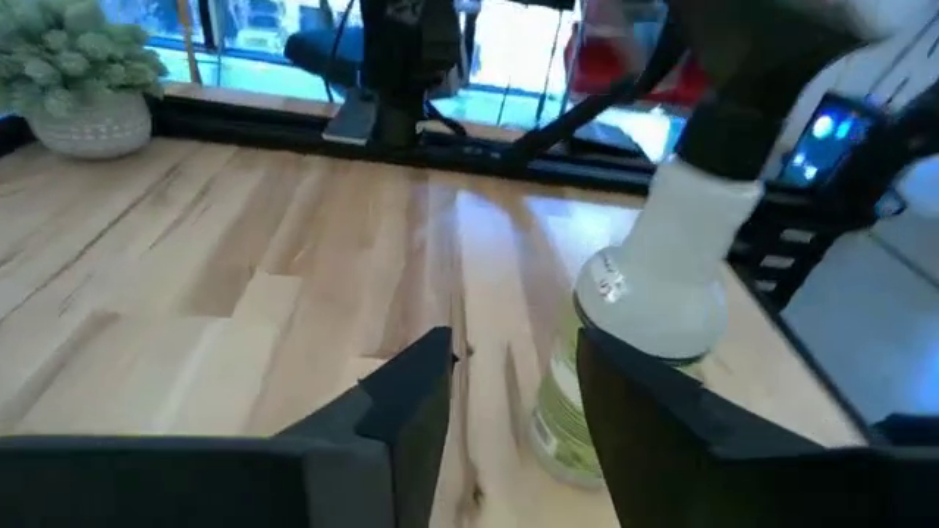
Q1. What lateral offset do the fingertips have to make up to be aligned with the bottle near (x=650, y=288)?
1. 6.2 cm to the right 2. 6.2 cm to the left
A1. 1.

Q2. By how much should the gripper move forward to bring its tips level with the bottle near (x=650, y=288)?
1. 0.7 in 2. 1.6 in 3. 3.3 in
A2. 3.

